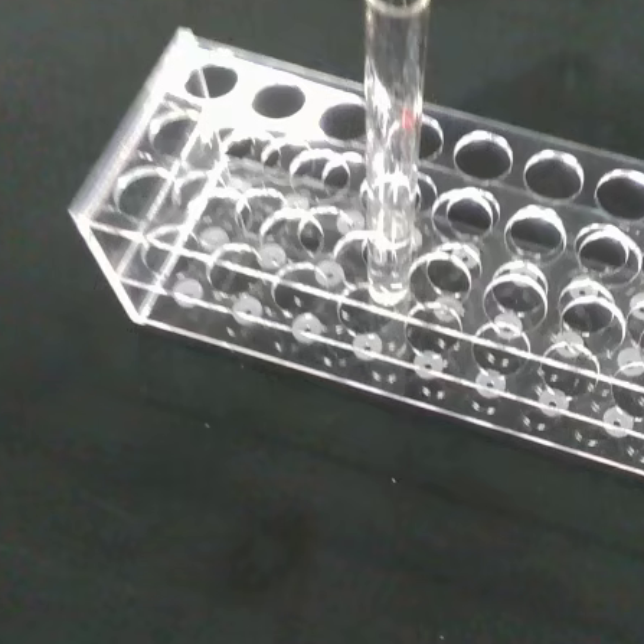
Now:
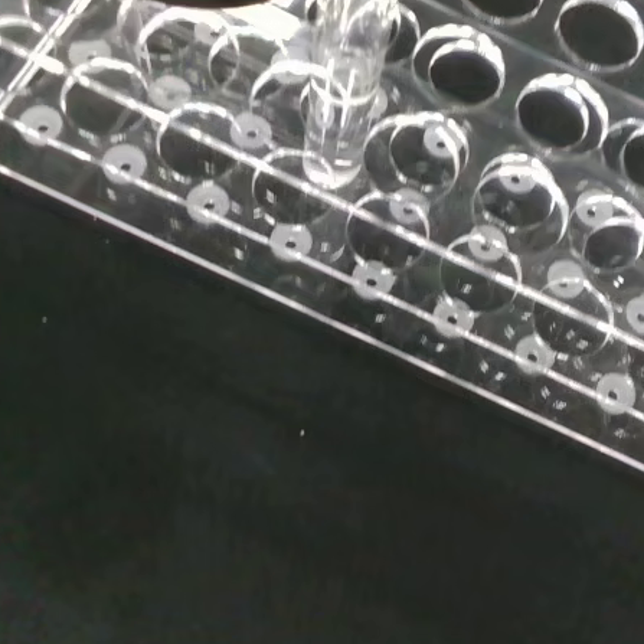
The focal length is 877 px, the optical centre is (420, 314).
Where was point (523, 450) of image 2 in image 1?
[556, 473]
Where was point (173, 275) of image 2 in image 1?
[289, 382]
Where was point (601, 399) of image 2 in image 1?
[608, 427]
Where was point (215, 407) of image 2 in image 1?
[330, 470]
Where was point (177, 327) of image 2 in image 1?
[297, 418]
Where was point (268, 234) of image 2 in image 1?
[351, 342]
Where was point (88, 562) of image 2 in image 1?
[259, 588]
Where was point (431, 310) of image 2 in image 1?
[473, 380]
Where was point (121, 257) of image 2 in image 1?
[252, 374]
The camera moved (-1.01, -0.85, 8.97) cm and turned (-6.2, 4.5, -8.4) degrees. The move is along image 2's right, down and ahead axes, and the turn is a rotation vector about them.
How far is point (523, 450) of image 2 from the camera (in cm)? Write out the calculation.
In image 1: (556, 473)
Lens distortion: small
With the camera's turn undone = (556, 473) rotated by (6.2, -4.5, 8.4) degrees = (468, 389)
Shift in y = 389 - 450 = -61 px
Pixels from centre = 389 - 314 = 75 px
Depth = (focal length * move down - pixels from centre * move ahead) / shift = (877 * (-0.85) - 75 * 8.97) / (-61) = (-745.45 - 672.75) / (-61) = -1418.2 / (-61) = 23.2 cm
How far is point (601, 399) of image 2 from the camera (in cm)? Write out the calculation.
In image 1: (608, 427)
Lens distortion: small
With the camera's turn undone = (608, 427) rotated by (6.2, -4.5, 8.4) degrees = (525, 352)
Shift in x = 525 - 601 = -76 px
Pixels from centre = 525 - 420 = 105 px
Depth = (focal length * move right - pixels from centre * move ahead) / shift = (877 * (-1.01) - 105 * 8.97) / (-76) = (-885.77 - 941.85) / (-76) = -1827.62 / (-76) = 24.0 cm
